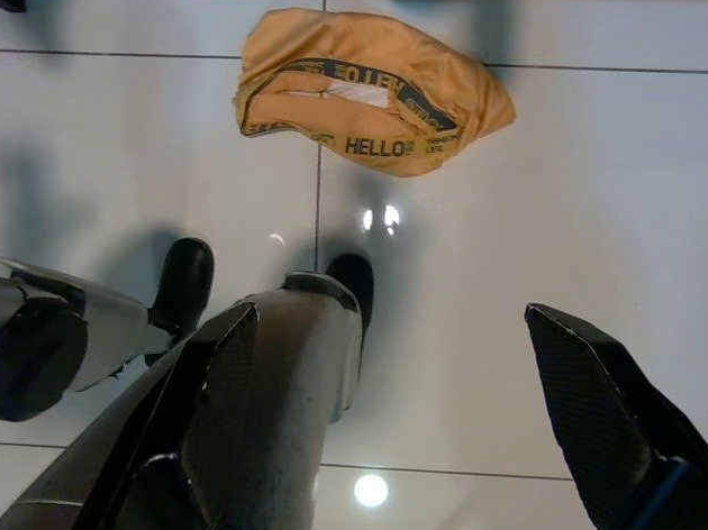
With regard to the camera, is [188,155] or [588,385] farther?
[188,155]

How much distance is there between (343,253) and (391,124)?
7.30 inches

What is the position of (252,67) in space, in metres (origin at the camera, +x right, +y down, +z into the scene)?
(-0.133, -0.257, 0.580)

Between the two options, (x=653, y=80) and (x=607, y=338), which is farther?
(x=653, y=80)

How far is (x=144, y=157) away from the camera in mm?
618

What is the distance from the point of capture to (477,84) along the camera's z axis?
571mm

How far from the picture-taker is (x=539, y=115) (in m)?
0.589

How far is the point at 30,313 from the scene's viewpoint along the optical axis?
30.9 cm

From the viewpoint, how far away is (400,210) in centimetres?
61.9

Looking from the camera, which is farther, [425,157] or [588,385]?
[425,157]

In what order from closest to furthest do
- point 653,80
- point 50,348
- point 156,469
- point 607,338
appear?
1. point 156,469
2. point 607,338
3. point 50,348
4. point 653,80

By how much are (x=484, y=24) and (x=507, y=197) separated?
226mm

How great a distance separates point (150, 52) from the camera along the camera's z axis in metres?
0.595

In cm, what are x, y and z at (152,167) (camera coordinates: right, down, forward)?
(-28.0, -13.5, 62.0)

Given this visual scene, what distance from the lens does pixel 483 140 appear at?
598 millimetres

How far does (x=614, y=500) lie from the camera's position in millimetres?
77

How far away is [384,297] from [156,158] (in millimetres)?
371

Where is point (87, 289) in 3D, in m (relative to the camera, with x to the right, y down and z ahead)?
(-0.236, 0.021, 0.396)

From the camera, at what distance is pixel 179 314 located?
61.8 centimetres

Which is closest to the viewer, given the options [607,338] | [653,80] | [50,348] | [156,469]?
[156,469]

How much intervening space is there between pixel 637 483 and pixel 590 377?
0.062 ft

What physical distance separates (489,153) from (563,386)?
553 mm

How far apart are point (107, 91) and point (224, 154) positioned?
18.0cm
